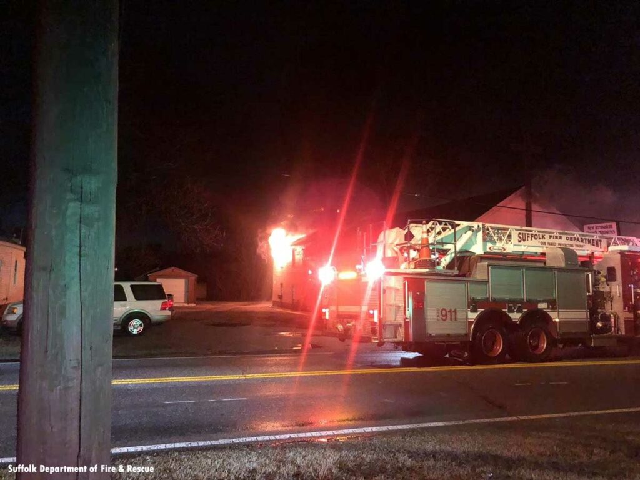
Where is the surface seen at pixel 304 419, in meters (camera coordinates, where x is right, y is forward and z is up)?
(-0.20, 6.78, -2.33)

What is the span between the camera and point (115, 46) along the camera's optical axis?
2324 mm

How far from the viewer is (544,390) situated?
884cm

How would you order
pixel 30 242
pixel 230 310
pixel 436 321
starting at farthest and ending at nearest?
pixel 230 310, pixel 436 321, pixel 30 242

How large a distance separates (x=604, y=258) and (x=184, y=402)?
40.0ft

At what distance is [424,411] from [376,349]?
7.58 meters

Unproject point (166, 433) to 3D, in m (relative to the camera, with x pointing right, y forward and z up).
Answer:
(-1.80, 6.10, -2.27)

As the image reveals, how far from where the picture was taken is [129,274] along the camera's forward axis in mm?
41031

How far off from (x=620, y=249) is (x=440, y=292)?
6144 mm

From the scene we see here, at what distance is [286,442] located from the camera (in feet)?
18.4

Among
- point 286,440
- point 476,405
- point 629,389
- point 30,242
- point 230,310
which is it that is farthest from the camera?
point 230,310

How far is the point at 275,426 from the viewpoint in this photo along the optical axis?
6.42 metres

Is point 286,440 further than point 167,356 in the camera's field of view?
No

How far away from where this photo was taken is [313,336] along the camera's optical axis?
59.6 ft

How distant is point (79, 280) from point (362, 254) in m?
10.6

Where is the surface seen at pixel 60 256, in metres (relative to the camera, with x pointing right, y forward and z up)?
(-1.04, 2.08, -0.07)

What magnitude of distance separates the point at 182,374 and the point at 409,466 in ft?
21.9

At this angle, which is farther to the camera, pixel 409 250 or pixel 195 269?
pixel 195 269

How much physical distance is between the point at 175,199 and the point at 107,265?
1653 centimetres

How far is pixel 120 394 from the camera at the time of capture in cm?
816

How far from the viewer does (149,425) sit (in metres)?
6.41

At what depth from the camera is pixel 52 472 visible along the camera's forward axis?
206 centimetres

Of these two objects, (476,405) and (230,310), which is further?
(230,310)
